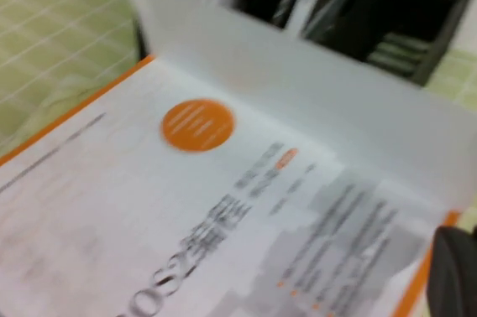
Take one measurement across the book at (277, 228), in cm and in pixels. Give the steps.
Physical size ~ 24.6 cm
Endpoints: (44, 131), (419, 288)
Apparent size = sqrt((419 - 44)**2 + (288 - 131)**2) = 407 px
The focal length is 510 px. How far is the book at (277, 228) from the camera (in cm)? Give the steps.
Depth = focal length * physical size / apparent size = 510 * 24.6 / 407 = 30.8 cm
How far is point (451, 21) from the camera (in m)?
0.449
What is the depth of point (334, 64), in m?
0.274
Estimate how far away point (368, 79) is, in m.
0.267
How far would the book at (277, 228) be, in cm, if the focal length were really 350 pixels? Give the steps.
Depth = focal length * physical size / apparent size = 350 * 24.6 / 407 = 21.2 cm
